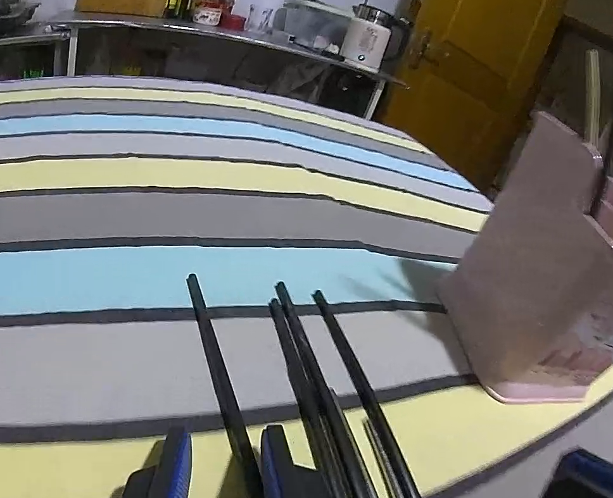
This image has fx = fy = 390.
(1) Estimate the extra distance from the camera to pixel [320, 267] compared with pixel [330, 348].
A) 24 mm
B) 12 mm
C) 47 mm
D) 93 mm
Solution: C
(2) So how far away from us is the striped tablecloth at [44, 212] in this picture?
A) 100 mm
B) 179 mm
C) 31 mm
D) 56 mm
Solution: B
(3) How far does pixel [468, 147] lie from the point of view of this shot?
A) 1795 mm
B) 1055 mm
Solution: A
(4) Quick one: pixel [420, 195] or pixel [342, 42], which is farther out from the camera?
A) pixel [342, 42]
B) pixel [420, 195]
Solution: A
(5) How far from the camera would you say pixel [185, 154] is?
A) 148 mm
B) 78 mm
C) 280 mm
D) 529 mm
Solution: C
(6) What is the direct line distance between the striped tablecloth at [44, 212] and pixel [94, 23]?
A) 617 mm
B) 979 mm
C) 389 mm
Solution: B
